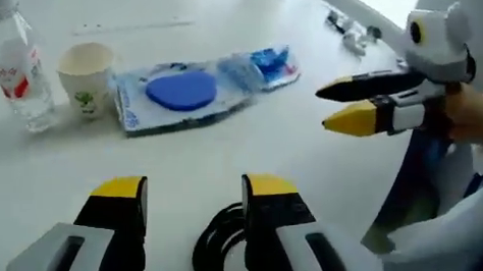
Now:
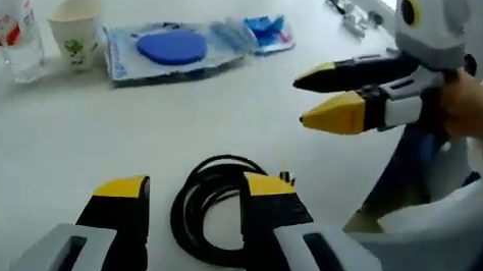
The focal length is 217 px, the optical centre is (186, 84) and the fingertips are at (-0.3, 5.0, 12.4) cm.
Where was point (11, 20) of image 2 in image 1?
[18, 73]
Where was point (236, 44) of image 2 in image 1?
[244, 82]
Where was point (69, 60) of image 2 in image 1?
[80, 109]
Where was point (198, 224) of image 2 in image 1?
[219, 265]
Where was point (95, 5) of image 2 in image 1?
[104, 55]
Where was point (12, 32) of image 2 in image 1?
[20, 85]
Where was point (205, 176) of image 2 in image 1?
[224, 220]
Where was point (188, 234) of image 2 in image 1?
out of view
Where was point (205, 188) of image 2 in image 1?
[224, 231]
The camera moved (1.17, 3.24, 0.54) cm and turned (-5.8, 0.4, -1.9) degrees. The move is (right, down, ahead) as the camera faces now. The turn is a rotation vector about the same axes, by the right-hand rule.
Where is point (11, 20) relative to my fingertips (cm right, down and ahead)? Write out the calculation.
Same point in image 1: (18, 73)
Lens distortion: too large to triangulate
Estimated depth ~ 16.4 cm
Right of the camera ~ -18.4 cm
Down from the camera ~ -6.6 cm
From the fingertips = (right, down, depth) - fingertips = (-18.4, -6.6, 16.4) - (-0.3, 5.0, 12.4) = (-18.1, -11.6, 4.0) cm
Between the fingers? no
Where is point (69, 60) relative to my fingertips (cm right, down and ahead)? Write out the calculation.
Same point in image 1: (80, 109)
Lens distortion: too large to triangulate
Estimated depth ~ 24.5 cm
Right of the camera ~ -14.8 cm
Down from the camera ~ -3.0 cm
From the fingertips = (right, down, depth) - fingertips = (-14.8, -3.0, 24.5) - (-0.3, 5.0, 12.4) = (-14.5, -8.0, 12.1) cm
Between the fingers? no
